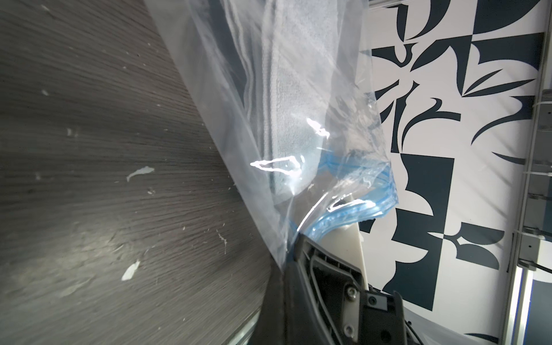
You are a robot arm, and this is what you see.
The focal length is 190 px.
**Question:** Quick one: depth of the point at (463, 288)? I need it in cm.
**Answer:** 53.2

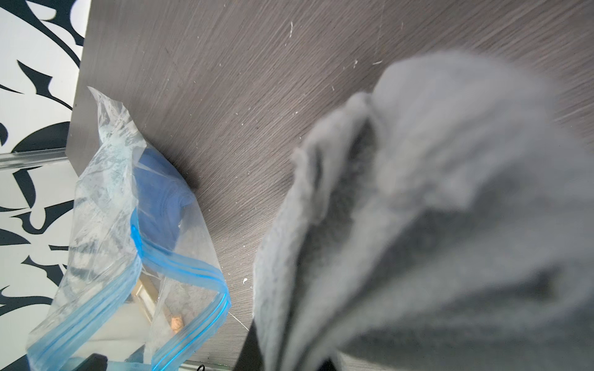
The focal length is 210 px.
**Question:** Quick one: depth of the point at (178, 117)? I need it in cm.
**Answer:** 32.6

